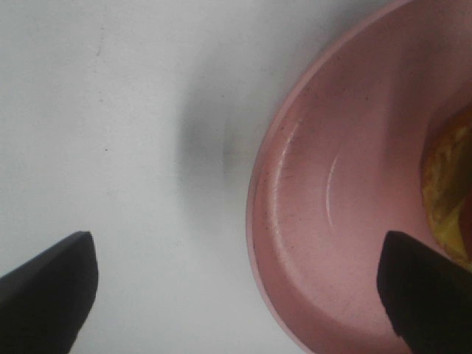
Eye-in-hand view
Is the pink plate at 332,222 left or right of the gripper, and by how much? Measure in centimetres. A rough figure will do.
5 centimetres to the right
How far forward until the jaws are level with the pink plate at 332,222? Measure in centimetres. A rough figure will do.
7 centimetres
